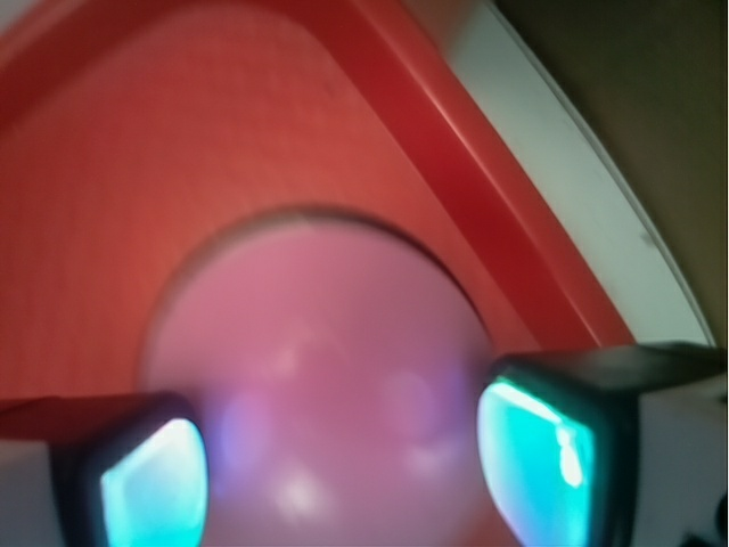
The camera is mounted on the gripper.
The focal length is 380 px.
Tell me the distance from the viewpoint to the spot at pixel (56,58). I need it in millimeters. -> Around 91 mm
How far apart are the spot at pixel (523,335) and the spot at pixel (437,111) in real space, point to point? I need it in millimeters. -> Around 66 mm
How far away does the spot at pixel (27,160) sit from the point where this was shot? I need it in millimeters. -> Around 91 mm
